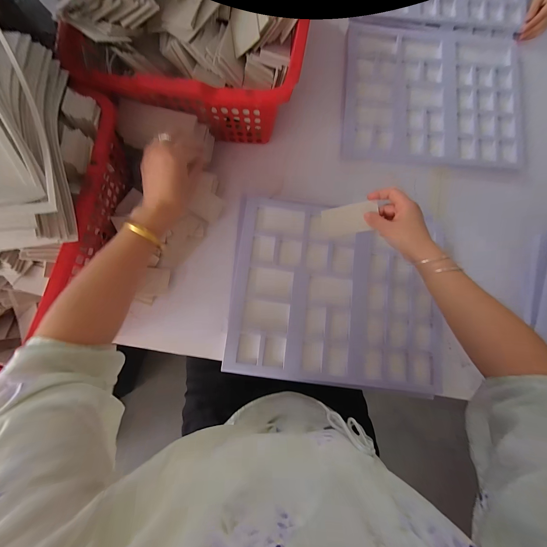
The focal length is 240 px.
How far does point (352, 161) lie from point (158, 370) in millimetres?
1241

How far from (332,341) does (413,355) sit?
0.550 feet

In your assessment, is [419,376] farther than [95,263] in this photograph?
Yes

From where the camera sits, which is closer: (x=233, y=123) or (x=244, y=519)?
(x=244, y=519)

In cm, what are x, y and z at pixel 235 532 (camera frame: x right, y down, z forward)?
(-2.9, 19.7, 18.3)

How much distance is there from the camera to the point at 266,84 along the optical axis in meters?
0.45

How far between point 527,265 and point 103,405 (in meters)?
0.77

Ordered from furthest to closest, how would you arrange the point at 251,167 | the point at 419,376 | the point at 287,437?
1. the point at 251,167
2. the point at 419,376
3. the point at 287,437

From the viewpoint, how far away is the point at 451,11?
2.011ft

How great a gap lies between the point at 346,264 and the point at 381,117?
14.60 inches

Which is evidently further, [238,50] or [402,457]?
[402,457]

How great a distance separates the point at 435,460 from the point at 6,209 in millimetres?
1441

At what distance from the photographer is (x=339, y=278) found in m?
0.49

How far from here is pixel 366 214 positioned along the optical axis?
41.4 centimetres

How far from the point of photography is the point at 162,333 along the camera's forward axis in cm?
48.7

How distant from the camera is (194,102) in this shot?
423 mm

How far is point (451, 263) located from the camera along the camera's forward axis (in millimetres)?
335

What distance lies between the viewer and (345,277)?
1.627ft

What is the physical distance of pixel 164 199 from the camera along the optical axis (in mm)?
328

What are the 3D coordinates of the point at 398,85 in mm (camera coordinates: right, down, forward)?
(297, -446, 574)

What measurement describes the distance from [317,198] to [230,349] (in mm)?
370

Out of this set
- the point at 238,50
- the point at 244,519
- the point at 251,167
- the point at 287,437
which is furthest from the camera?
the point at 251,167

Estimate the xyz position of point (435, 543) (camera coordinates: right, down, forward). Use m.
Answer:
(0.122, 0.203, 0.182)
